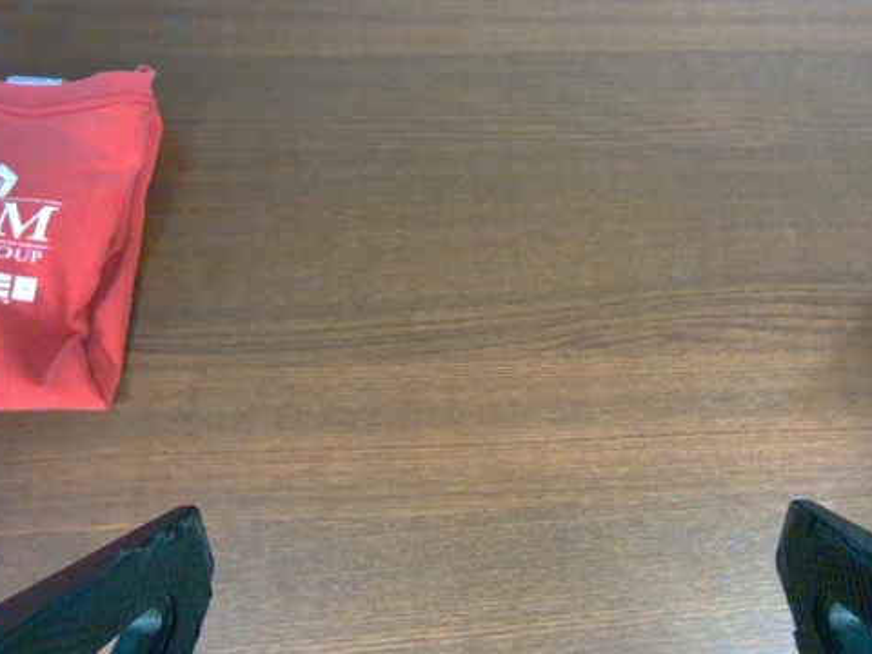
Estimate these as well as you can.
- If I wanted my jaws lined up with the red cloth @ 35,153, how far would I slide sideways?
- left by 30 cm
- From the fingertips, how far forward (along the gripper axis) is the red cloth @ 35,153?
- 32 cm
